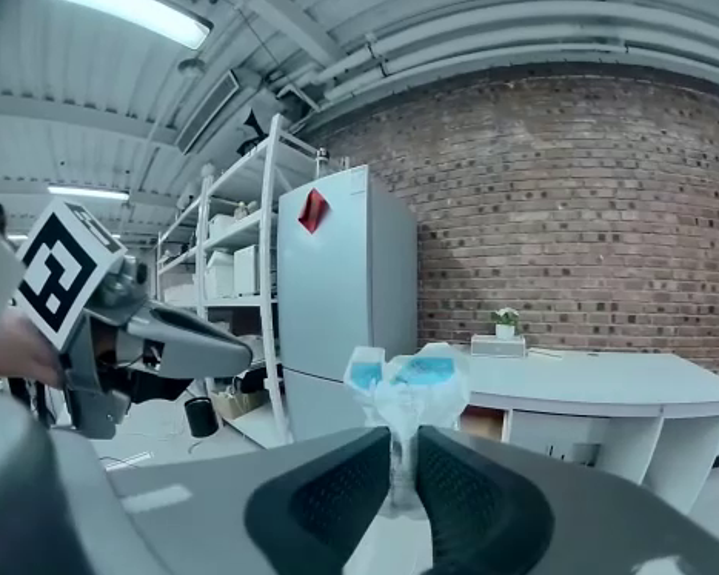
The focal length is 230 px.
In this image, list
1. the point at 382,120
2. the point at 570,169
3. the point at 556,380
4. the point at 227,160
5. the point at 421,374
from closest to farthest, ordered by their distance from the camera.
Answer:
the point at 421,374, the point at 556,380, the point at 570,169, the point at 382,120, the point at 227,160

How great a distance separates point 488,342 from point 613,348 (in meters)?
0.684

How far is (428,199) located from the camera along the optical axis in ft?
4.367

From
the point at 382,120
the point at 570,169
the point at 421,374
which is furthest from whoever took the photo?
the point at 382,120

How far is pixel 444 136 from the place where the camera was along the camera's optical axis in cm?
127.8

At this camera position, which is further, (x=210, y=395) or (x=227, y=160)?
(x=227, y=160)

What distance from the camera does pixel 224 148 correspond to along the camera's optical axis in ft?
6.980

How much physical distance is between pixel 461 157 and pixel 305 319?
123.8 centimetres

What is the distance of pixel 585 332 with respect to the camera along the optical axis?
2.589 ft

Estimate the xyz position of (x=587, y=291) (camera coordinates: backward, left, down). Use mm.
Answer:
(-799, -1087, -13)

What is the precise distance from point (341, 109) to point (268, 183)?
47.15 inches

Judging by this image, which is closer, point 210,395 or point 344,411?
point 344,411

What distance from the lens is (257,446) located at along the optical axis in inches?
54.46

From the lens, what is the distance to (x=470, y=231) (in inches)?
46.34

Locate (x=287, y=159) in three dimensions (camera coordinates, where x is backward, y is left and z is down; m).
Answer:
(-1.355, 0.455, -0.778)

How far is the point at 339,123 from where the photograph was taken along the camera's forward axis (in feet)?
5.947

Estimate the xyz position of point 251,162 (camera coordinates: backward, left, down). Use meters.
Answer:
(-1.327, 0.667, -0.757)

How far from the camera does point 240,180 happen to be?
1.541 metres

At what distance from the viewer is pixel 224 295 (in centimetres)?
153.8

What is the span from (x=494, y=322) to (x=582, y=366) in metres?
0.506

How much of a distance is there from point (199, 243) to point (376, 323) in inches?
64.49

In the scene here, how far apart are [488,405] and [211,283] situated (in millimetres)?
1779

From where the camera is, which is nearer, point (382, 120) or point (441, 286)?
point (441, 286)
